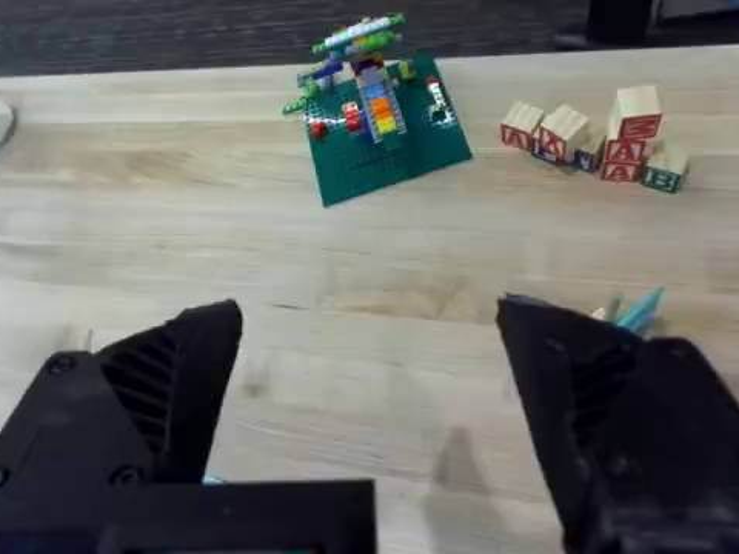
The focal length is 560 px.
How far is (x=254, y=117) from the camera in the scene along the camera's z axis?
667 mm

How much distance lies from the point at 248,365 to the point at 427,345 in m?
0.169

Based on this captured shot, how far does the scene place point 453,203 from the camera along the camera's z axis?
0.551 metres

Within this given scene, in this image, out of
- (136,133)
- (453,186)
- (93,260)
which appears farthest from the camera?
(136,133)

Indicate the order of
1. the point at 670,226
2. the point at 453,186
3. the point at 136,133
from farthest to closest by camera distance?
the point at 136,133 → the point at 453,186 → the point at 670,226

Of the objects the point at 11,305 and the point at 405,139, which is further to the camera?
the point at 11,305

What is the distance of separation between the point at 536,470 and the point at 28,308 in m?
0.556

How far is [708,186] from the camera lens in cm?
49.6

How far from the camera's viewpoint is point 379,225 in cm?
56.1

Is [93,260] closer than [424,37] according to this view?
Yes

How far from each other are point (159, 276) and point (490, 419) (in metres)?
0.371

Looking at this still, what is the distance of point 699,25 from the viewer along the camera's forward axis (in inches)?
61.16

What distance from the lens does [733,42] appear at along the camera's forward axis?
150.0 cm

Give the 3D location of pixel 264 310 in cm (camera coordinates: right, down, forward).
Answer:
(-10.3, 3.2, 55.1)

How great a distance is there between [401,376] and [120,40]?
232.2 centimetres

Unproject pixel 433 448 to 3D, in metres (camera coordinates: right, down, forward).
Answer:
(0.052, 0.139, 0.458)

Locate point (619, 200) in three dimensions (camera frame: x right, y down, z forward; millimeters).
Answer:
(227, -69, 511)

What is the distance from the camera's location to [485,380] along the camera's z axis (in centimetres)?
47.1

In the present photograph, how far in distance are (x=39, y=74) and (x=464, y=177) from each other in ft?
7.888

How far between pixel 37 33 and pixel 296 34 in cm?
128.7

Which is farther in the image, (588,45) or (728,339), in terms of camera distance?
(588,45)

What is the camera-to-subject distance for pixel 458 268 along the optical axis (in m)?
0.521

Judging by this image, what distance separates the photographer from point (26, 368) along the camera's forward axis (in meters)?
0.592
